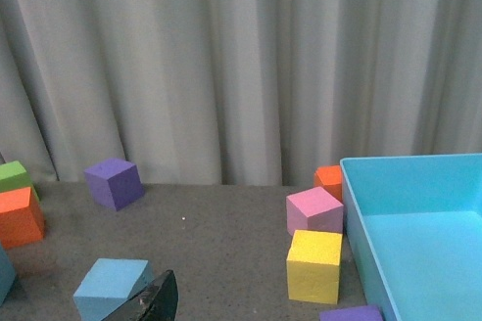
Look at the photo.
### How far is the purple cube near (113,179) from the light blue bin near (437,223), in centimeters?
around 52.0 centimeters

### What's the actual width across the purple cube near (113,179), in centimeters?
around 8.4 centimeters

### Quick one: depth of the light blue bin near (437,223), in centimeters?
around 60.4 centimeters

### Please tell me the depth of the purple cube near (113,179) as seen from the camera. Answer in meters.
around 0.629 meters

